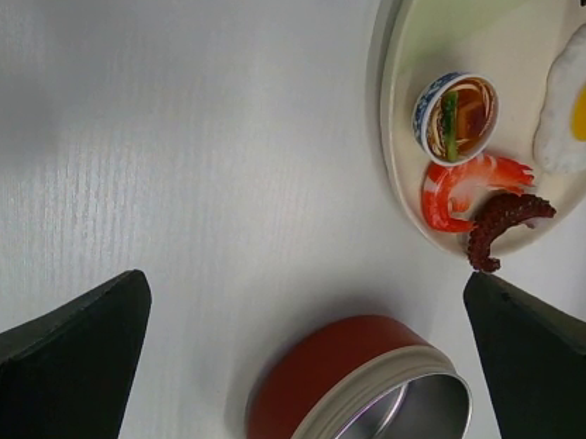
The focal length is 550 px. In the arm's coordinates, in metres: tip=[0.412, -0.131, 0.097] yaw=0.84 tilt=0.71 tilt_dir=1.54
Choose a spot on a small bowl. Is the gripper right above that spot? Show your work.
Small bowl: at (438, 89)
Spot straight below the gripper: (192, 186)
Gap right in the picture: about 0.099 m
Gap up in the picture: about 0.032 m
Picture right, in the arm's axes = (cos(yaw), sin(yaw)) = (cos(0.84), sin(0.84)) = (0.667, 0.745)
Picture up, in the arm's axes = (-sin(yaw), cos(yaw)) = (-0.745, 0.667)
Move = gap right * picture right + gap up * picture up = 0.099 * (0.667, 0.745) + 0.032 * (-0.745, 0.667) = (0.042, 0.095) m
New position = tip + move = (0.412, -0.131) + (0.042, 0.095) = (0.454, -0.036) m
Distance to move = sqrt(0.042^2 + 0.095^2) = 0.104 m
Lined up (within 0.02 m)? 0.104 >= 0.02, so no
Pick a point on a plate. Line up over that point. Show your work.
Plate: at (489, 9)
Spot straight below the gripper: (192, 186)
Gap right in the picture: about 0.145 m
Gap up in the picture: about 0.061 m
Picture right, in the arm's axes = (cos(yaw), sin(yaw)) = (cos(0.84), sin(0.84)) = (0.667, 0.745)
Picture up, in the arm's axes = (-sin(yaw), cos(yaw)) = (-0.745, 0.667)
Move = gap right * picture right + gap up * picture up = 0.145 * (0.667, 0.745) + 0.061 * (-0.745, 0.667) = (0.051, 0.149) m
New position = tip + move = (0.412, -0.131) + (0.051, 0.149) = (0.463, 0.018) m
Distance to move = sqrt(0.051^2 + 0.149^2) = 0.157 m
Already lined up (within 0.02 m)? 0.157 >= 0.02, so no
